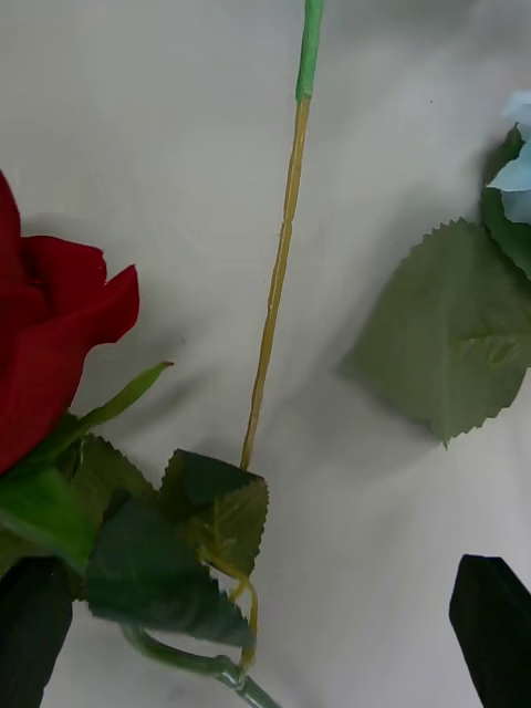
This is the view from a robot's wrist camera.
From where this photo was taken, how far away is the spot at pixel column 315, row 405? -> approx. 15.8 centimetres
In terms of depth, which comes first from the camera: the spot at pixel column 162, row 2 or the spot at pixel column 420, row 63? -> the spot at pixel column 162, row 2
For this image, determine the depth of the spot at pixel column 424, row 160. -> approx. 16.6 centimetres
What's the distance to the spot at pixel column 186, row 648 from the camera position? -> approx. 14.9 centimetres
